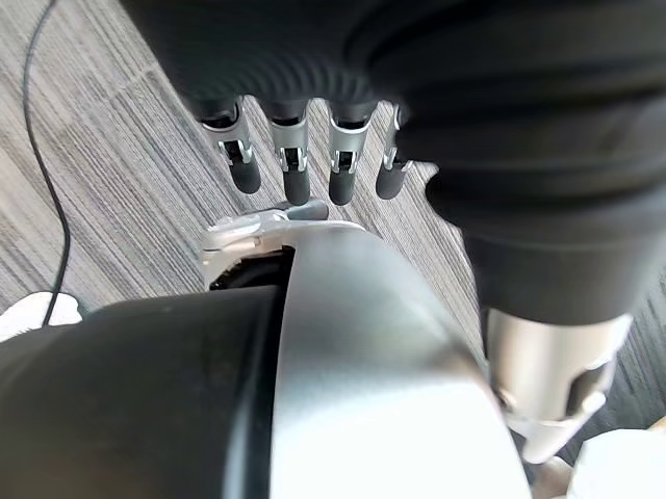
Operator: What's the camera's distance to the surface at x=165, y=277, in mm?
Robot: It's about 627 millimeters away.
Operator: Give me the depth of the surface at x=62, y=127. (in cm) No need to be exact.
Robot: About 54 centimeters from the camera.
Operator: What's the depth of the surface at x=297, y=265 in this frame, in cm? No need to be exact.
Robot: Estimated at 10 centimeters.
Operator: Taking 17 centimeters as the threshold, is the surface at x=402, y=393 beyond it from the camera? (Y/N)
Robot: N
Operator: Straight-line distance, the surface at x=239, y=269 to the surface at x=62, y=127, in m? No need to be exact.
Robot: Straight line: 0.60 meters.
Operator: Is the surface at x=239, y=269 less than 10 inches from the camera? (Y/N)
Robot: Y
